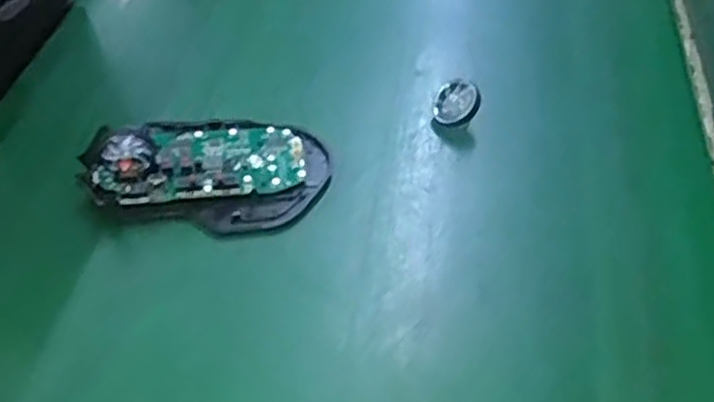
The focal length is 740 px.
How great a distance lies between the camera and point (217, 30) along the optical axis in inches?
19.34

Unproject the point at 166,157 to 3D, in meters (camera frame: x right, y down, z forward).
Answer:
(-0.093, -0.021, 0.362)

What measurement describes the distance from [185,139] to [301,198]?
0.227 feet

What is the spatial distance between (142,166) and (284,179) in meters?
0.07

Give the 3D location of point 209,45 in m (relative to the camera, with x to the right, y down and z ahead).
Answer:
(-0.097, -0.102, 0.488)

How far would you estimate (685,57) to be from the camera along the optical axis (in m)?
0.47

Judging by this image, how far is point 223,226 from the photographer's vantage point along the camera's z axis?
1.126 feet

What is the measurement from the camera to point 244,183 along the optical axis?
0.36 metres

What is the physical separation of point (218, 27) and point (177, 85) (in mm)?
58

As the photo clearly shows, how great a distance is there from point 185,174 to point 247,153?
35 millimetres

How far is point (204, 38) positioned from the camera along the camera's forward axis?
487mm

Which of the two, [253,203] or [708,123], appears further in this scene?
[708,123]

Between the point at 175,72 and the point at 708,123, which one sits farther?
the point at 175,72

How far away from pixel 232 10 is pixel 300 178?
0.614 feet

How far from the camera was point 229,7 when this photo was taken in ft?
1.63

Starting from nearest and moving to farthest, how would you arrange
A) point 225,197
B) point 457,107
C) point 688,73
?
point 225,197 → point 457,107 → point 688,73

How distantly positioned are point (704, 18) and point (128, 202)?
379 mm

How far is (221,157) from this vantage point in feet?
1.21

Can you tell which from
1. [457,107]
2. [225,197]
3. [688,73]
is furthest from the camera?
[688,73]

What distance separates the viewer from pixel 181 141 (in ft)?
1.23

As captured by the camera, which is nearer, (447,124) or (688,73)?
(447,124)

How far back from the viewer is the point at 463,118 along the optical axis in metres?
0.40

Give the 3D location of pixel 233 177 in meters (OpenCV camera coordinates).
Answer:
(-0.059, -0.011, 0.357)
